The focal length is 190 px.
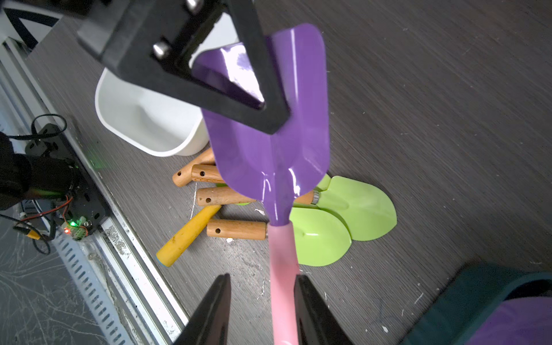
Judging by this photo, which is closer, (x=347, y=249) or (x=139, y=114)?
(x=347, y=249)

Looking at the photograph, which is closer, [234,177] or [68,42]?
[234,177]

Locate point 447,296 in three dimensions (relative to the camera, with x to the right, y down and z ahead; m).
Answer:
(0.211, 0.132, 0.224)

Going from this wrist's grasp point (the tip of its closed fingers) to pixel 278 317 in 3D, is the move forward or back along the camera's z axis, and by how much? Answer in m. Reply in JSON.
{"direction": "forward", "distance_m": 0.024}

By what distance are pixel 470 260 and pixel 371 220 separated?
0.120 meters

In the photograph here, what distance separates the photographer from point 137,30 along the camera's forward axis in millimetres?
71

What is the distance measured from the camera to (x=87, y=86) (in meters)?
0.352

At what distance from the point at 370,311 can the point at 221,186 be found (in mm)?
253

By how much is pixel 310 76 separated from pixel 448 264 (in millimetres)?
292

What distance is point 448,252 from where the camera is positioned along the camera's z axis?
0.240 meters

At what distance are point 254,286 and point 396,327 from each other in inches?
7.36

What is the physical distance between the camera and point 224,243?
0.947 ft

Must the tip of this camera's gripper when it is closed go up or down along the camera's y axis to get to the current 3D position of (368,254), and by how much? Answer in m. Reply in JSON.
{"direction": "down", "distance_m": 0.049}

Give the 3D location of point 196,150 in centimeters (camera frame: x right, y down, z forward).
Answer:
(-10.2, -3.2, 28.4)

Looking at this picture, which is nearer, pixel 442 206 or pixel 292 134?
pixel 292 134

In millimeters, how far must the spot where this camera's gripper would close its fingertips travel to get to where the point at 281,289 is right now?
30

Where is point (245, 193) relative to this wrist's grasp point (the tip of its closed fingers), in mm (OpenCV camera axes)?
(-14, -39, 33)

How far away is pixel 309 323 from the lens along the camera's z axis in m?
0.065

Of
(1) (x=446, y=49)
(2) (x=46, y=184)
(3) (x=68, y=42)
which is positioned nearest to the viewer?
(1) (x=446, y=49)

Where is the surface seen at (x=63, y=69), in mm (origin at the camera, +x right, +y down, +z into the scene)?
(-382, -184, 364)

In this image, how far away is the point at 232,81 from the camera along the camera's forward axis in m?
0.102

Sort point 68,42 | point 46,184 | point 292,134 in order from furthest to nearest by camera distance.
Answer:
point 68,42, point 46,184, point 292,134

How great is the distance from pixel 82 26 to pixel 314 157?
0.372ft

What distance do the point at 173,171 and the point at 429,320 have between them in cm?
38.4

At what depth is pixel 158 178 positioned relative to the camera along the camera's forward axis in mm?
316

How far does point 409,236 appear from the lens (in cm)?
24.9

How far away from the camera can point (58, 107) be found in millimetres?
360
